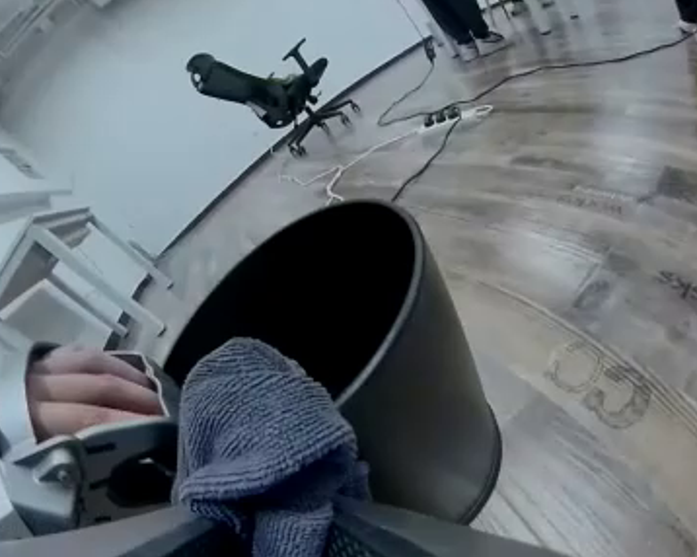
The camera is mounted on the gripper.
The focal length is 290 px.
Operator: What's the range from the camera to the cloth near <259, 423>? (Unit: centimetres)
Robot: Somewhere near 7.2 cm.
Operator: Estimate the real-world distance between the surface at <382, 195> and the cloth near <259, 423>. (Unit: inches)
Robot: It's about 33.1 in.
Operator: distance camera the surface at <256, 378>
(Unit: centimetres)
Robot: It's 8.2 cm away.
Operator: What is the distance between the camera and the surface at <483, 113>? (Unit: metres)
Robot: Roughly 0.905 m.
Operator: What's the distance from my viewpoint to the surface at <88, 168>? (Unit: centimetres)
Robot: 257.6 cm, roughly.
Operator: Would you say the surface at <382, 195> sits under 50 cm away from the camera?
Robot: No
